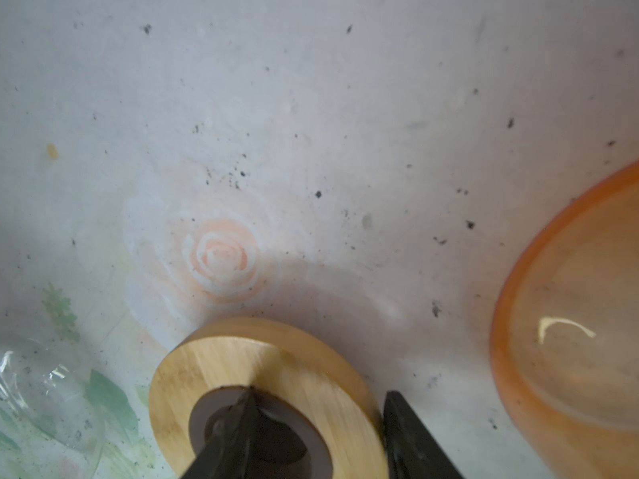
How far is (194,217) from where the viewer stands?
0.111m

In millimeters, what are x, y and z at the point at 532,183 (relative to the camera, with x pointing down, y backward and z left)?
(-16, -81, -64)

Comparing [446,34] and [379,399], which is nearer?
[446,34]

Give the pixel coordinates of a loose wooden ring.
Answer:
[235,356]

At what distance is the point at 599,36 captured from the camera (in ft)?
0.231

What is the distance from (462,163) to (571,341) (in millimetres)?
68

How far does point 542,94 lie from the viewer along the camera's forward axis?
0.248 ft

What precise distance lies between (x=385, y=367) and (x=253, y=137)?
0.098 metres

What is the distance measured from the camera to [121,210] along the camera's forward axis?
0.119 meters

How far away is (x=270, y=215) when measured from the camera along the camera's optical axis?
104 mm

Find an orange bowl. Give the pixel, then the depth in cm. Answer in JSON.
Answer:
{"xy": [608, 331], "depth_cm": 8.6}

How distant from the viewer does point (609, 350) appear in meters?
0.087

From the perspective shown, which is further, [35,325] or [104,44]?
[35,325]

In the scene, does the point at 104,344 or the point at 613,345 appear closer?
the point at 613,345

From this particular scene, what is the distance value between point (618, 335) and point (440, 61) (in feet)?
0.324

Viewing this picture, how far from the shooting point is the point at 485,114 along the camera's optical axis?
8.0cm

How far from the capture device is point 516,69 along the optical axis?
76mm

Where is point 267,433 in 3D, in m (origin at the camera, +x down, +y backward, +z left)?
(0.066, -0.095, 0.019)

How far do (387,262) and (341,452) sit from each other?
0.207 ft
